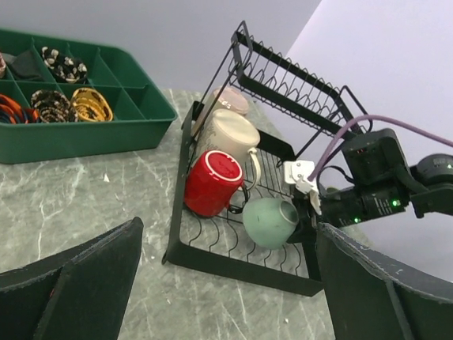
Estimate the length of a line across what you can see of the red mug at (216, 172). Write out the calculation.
True span: about 11.2 cm
Edges: (216, 150), (216, 214)
Apparent span = 214 - 150 = 64 px
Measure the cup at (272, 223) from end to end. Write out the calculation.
True span: about 8.7 cm
Edges: (243, 223), (297, 223)
Apparent span = 297 - 243 = 54 px
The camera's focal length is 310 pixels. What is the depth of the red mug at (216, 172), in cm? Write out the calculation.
Distance from the camera = focal length * true span / apparent span = 310 * 11.2 / 64 = 54.2 cm
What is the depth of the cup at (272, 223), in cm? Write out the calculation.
Distance from the camera = focal length * true span / apparent span = 310 * 8.7 / 54 = 49.9 cm
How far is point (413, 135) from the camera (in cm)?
75.5
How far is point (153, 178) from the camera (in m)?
0.579
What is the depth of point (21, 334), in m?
0.068
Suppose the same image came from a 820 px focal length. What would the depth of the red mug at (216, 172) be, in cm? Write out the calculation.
Distance from the camera = focal length * true span / apparent span = 820 * 11.2 / 64 = 143.5 cm
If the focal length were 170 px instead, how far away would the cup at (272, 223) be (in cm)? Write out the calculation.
Distance from the camera = focal length * true span / apparent span = 170 * 8.7 / 54 = 27.4 cm
